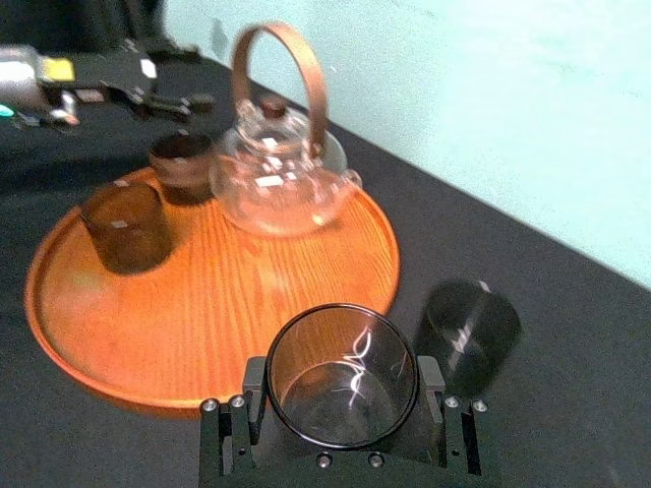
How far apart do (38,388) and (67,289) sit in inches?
3.64

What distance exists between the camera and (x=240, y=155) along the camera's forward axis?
37.9 cm

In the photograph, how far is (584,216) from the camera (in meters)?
0.402

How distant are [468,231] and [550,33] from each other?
0.650ft

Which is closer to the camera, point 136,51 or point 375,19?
point 136,51

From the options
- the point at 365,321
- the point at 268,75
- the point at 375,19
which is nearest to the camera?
the point at 365,321

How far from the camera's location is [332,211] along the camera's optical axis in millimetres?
384

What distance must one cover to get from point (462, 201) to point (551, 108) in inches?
5.22

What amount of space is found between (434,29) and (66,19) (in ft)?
2.829

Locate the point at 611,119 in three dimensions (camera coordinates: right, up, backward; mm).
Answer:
(252, 116, -352)

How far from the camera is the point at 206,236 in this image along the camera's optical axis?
0.405 metres

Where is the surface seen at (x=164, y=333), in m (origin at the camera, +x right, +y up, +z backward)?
(-0.129, -0.066, -0.314)

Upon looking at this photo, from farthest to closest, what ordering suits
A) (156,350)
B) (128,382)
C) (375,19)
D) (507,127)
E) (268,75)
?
(268,75) > (375,19) > (507,127) > (156,350) > (128,382)

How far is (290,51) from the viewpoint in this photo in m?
0.314

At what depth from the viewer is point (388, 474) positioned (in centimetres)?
12.3

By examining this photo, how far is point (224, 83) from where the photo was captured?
744 millimetres

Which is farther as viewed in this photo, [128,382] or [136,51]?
[136,51]

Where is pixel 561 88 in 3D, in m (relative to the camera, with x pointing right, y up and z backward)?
(0.220, 0.152, -0.372)

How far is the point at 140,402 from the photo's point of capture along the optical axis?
0.256m

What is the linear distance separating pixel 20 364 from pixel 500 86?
497 mm

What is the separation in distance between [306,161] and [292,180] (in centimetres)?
2.2

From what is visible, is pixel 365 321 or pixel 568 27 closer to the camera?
pixel 365 321

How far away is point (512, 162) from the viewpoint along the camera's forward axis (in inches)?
17.27
